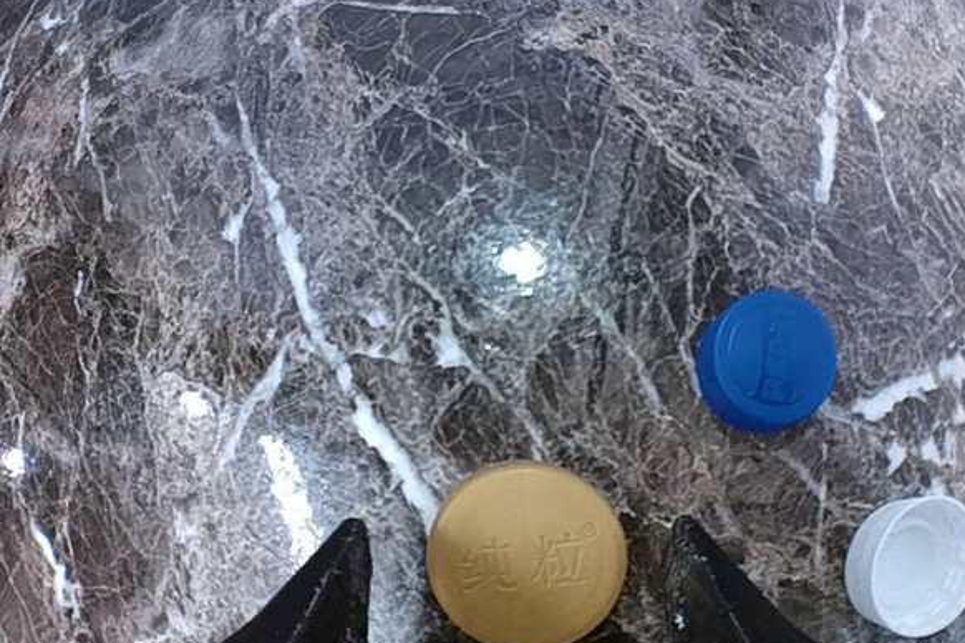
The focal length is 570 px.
Operator: Should a rope on the small round blue plastic cap at (768, 352) be pulled rightwards to centre it in the frame?
A) yes
B) no
Robot: B) no
Operator: If the photo were cut along a vertical line running between the small round blue plastic cap at (768, 352) and the white cap at (916, 555), which piece would hold the white cap at (916, 555), the right or left one?
A) right
B) left
Robot: A) right
Operator: If you push the white cap at (916, 555) sideways from its right side, as seen from the camera, does it move toward the gripper or away from the gripper?
A) toward the gripper
B) away from the gripper
Robot: A) toward the gripper
